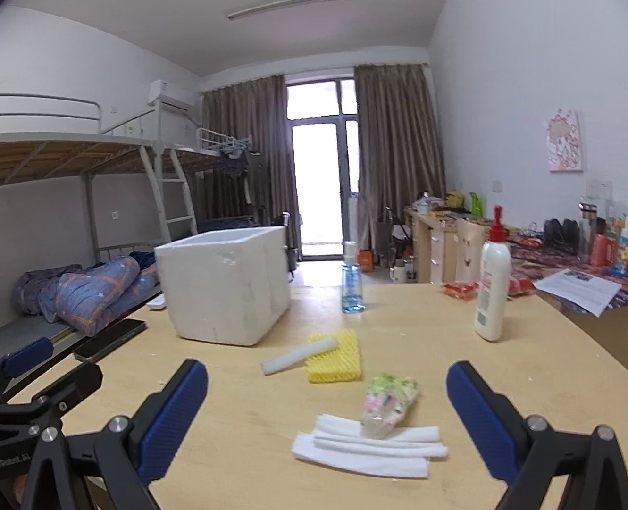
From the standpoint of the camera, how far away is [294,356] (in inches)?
14.26

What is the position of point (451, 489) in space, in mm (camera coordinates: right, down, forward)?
(105, 180, 149)

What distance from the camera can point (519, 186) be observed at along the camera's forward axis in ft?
4.866

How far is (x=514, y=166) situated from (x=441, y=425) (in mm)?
1919

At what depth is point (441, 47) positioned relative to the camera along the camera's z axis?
250.3 centimetres

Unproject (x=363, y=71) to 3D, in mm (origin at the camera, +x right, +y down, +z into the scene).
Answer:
(635, -2515, 3327)

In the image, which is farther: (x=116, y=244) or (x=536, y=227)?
(x=116, y=244)

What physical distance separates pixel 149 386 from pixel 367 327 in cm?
34.6

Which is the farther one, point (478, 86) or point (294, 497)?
point (478, 86)

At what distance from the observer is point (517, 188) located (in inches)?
59.50

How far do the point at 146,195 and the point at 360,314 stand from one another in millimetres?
3281

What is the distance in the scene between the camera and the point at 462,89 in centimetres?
225.1

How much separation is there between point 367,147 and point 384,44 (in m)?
1.627

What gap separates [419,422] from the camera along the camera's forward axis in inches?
9.25

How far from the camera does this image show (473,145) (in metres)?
2.243

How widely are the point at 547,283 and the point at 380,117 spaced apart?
3.416 metres

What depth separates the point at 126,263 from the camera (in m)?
1.512

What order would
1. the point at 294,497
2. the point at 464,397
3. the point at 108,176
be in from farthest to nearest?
the point at 108,176 → the point at 294,497 → the point at 464,397

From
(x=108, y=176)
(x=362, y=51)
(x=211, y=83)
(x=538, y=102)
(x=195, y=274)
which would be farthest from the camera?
(x=211, y=83)

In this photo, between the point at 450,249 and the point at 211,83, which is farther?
the point at 211,83

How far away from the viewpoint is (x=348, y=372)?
0.318 meters

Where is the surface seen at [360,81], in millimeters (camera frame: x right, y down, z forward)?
(589, -2347, 3365)

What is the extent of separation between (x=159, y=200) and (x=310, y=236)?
101.71 inches
